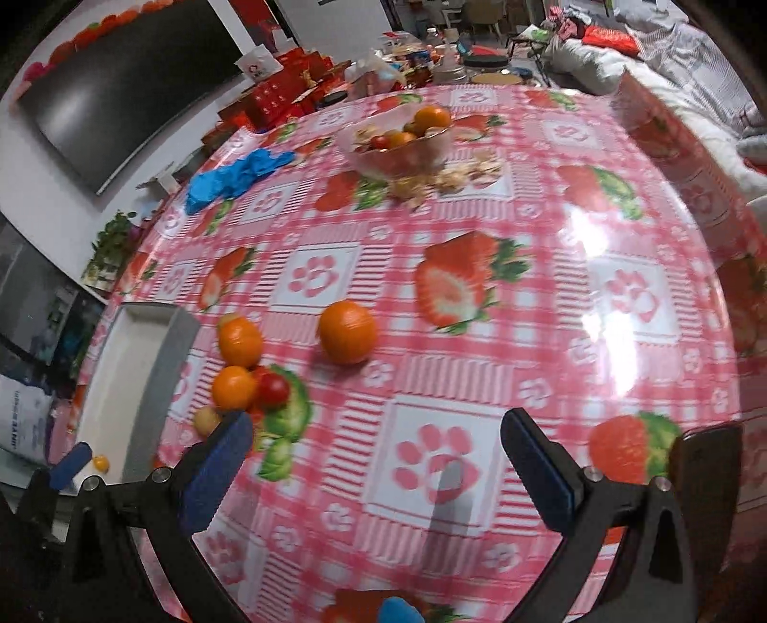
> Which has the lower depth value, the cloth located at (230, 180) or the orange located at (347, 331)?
The orange is closer.
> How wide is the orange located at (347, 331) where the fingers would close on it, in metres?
Just about 0.035 m.
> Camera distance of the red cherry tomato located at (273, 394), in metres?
Somewhere near 0.183 m.
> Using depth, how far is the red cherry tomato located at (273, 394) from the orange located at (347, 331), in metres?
I'd say 0.069 m.
